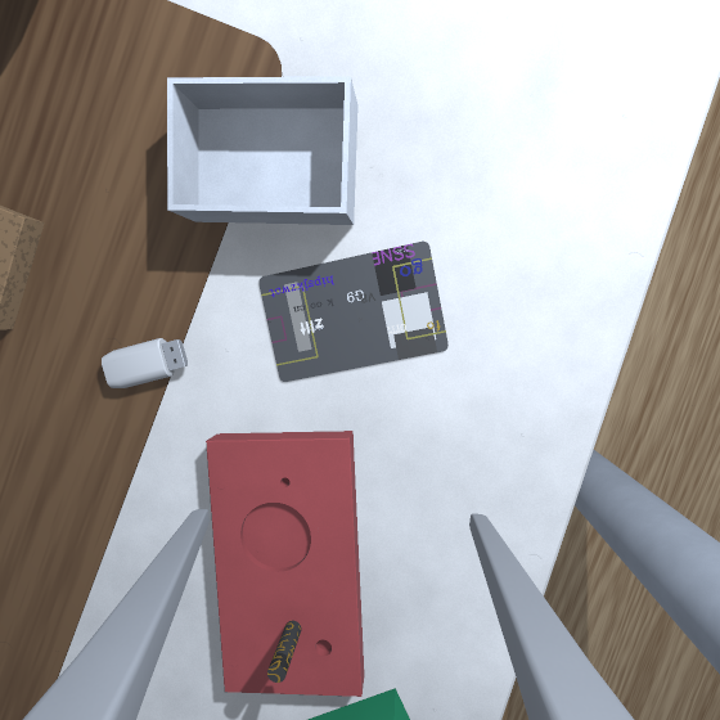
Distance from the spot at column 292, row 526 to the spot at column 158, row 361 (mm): 105
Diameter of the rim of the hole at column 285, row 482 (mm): 5
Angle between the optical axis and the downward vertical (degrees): 8
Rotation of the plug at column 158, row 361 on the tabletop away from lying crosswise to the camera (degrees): 14
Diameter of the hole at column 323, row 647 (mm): 9
